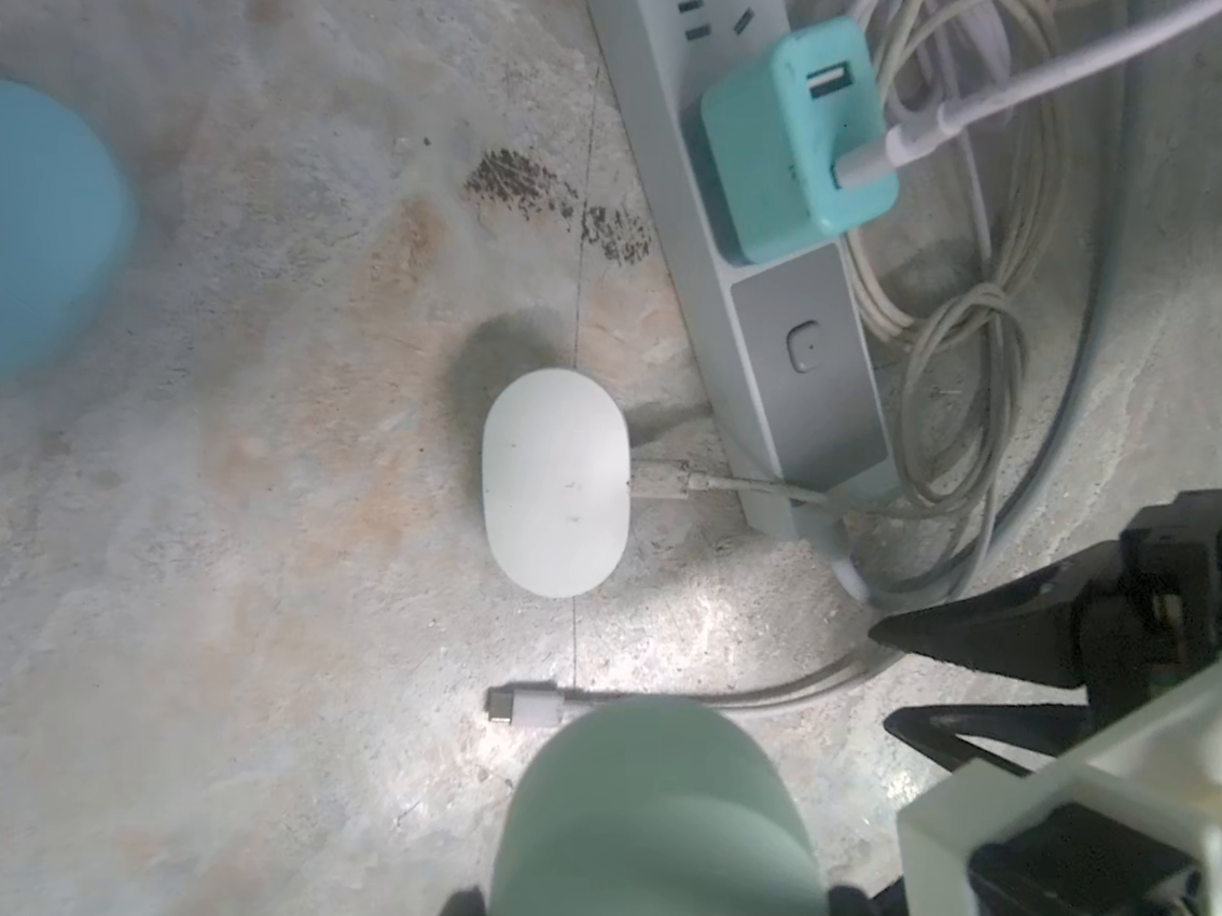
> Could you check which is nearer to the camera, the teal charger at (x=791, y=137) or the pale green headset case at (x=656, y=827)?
the pale green headset case
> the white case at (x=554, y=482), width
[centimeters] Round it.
4 cm
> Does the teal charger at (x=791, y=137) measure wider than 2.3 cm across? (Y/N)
Y
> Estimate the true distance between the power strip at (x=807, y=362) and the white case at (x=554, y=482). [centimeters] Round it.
8 cm
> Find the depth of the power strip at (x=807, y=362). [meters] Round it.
0.22 m
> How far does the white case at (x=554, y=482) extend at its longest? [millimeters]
59 mm
